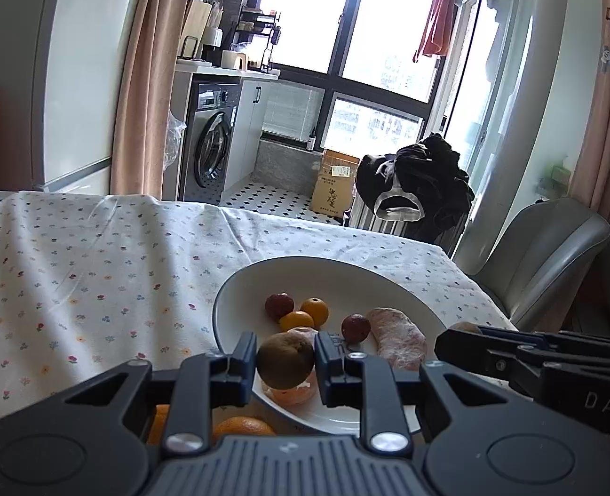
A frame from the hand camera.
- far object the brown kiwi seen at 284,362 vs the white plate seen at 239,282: The white plate
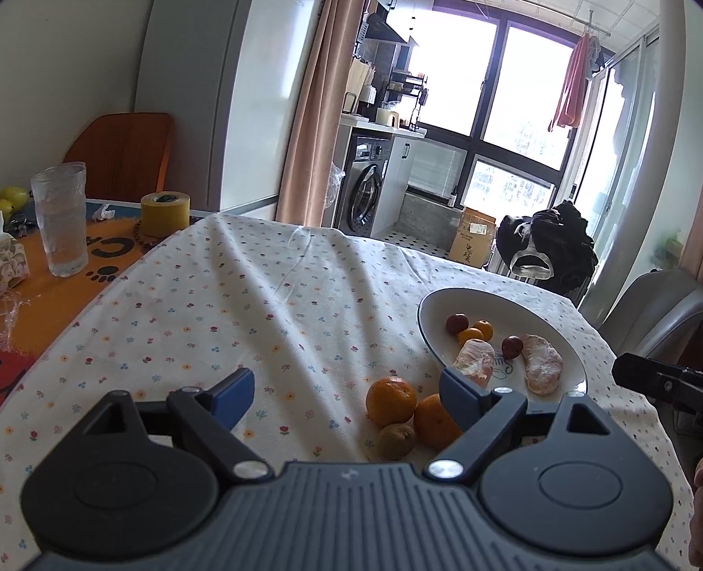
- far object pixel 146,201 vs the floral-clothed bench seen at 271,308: Pixel 146,201
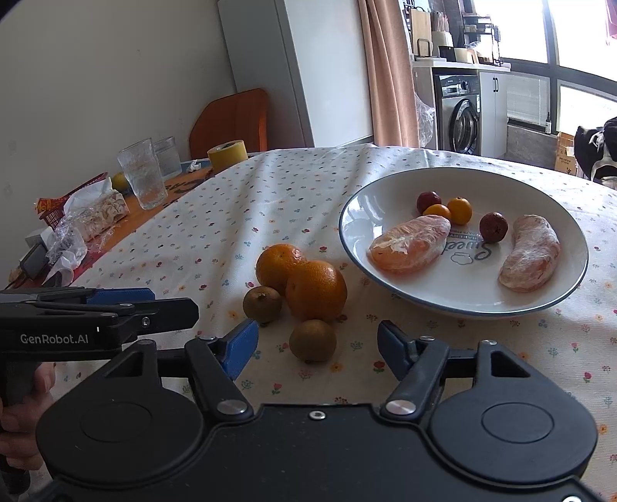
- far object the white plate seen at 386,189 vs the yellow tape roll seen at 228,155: The yellow tape roll
